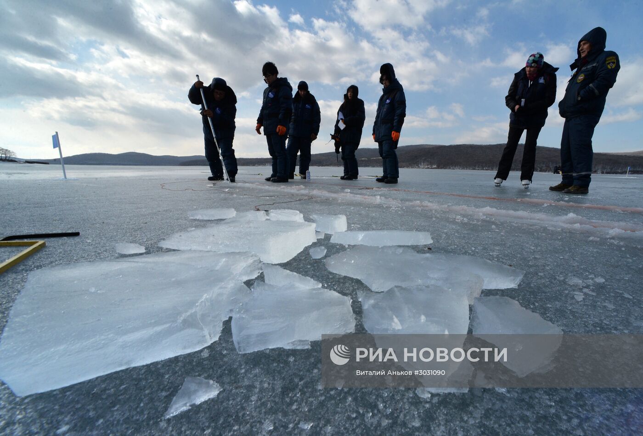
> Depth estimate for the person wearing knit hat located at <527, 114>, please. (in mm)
Approximately 4074mm
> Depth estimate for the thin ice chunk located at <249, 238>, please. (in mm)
Approximately 1615mm
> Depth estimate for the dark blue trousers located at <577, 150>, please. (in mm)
Approximately 3453mm
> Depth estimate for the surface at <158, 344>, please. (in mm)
Approximately 1081mm
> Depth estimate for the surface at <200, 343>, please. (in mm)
Approximately 1094mm
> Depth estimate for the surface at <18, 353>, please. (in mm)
Approximately 1056mm
